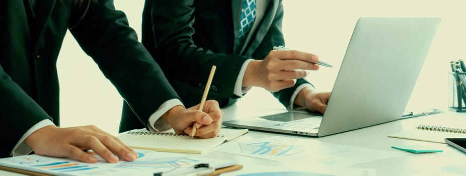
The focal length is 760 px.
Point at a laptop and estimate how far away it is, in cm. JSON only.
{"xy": [363, 79], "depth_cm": 143.8}
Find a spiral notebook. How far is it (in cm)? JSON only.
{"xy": [176, 140], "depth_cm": 137.0}
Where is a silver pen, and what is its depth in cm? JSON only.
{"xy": [317, 63], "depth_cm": 146.6}
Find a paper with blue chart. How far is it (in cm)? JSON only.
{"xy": [305, 151], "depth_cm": 129.1}
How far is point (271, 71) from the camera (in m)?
1.569
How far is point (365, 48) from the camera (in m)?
1.381
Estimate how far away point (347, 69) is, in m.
1.378
